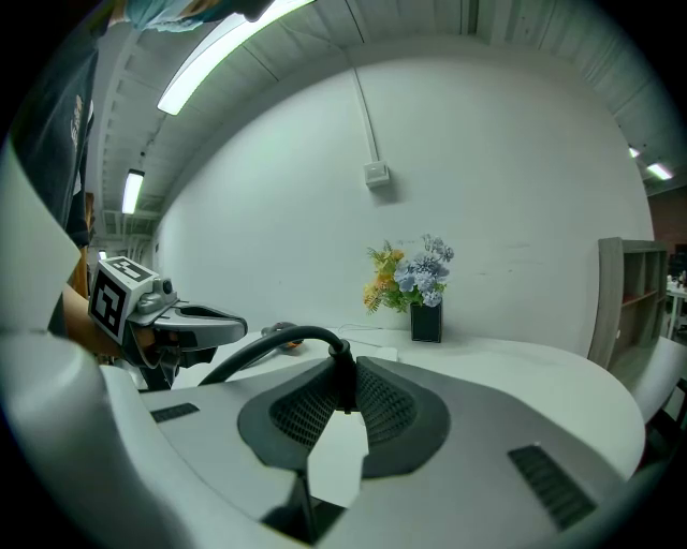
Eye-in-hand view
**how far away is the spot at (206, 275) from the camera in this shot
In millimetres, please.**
about 1045 millimetres

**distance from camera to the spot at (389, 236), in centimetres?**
about 59.1 centimetres

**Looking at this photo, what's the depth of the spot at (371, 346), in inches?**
about 19.1 inches

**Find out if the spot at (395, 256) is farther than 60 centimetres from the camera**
no

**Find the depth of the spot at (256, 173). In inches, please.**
about 32.2 inches

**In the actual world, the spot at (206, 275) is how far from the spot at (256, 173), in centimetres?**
about 85.8 centimetres

